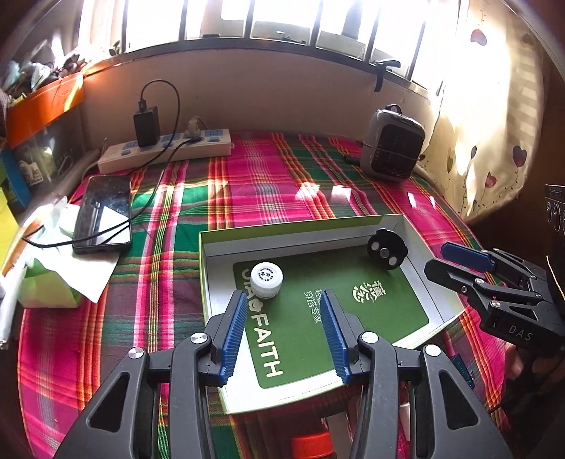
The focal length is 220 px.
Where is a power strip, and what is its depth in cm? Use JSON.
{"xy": [181, 152], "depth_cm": 32.0}
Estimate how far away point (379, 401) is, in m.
0.045
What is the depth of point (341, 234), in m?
0.236
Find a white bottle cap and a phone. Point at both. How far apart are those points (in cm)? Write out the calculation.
White bottle cap: at (267, 280), depth ≈ 17.9 cm
Phone: at (102, 214), depth ≈ 19.7 cm
Difference in the image plane ≈ 21.5 cm
Depth difference = 19.7 − 17.9 = 1.8 cm
Distance = √(difference in the image plane² + depth difference²) = √(21.5² + 1.8²) = 21.6 cm
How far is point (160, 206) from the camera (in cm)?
24.8
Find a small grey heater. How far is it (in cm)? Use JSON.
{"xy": [392, 148], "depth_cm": 33.0}
